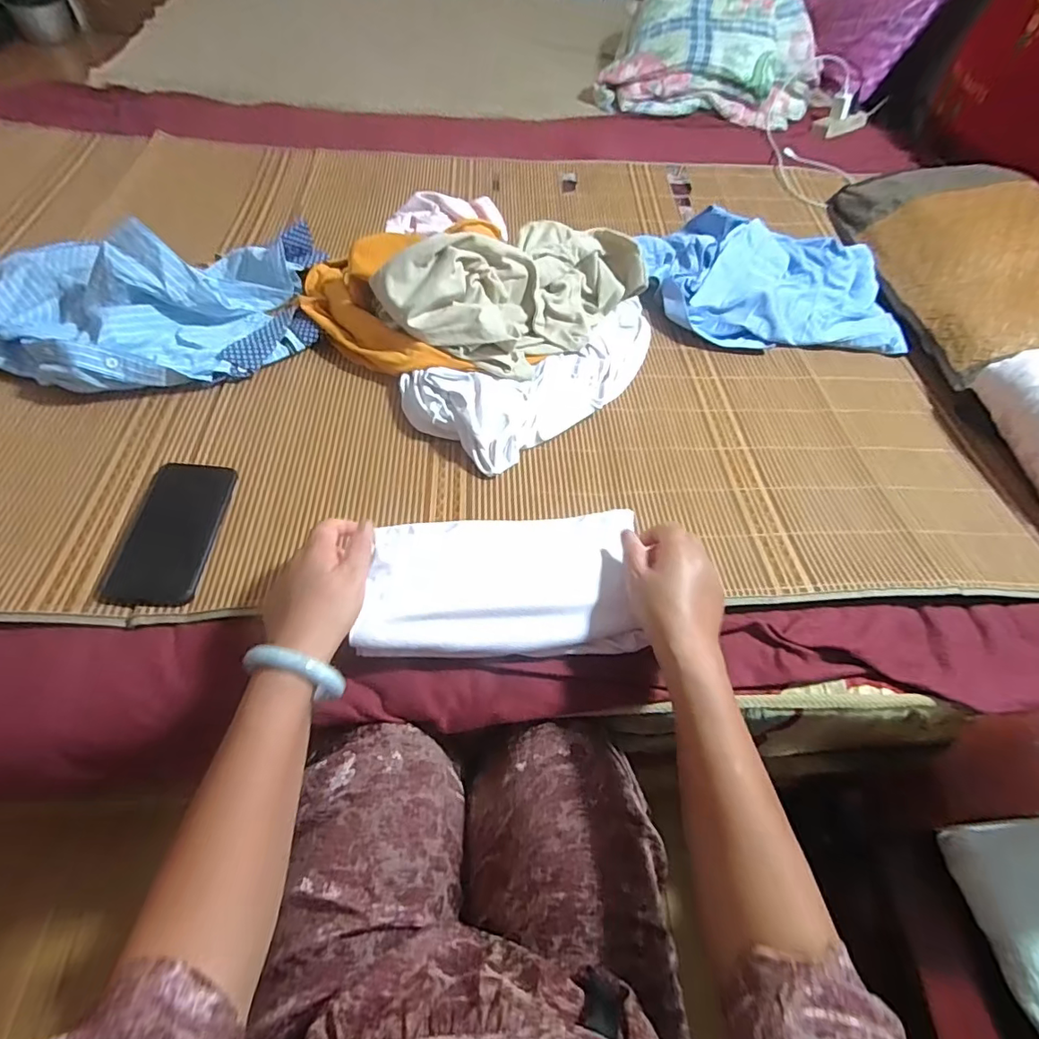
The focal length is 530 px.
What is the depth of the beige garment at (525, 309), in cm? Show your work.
Endpoints: (381, 314), (646, 283)
Physical span ≈ 36.3 cm
Span in the image = sqrt((646 - 381)^2 + (314 - 283)^2) = 267 px
Depth = focal length * physical span / span in the image = 530 * 36.3 / 267 = 72.1 cm
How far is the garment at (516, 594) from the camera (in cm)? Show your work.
Endpoints: (349, 633), (635, 618)
Physical span ≈ 27.6 cm
Span in the image = sqrt((635 - 349)^2 + (633 - 618)^2) = 286 px
Depth = focal length * physical span / span in the image = 530 * 27.6 / 286 = 51.1 cm
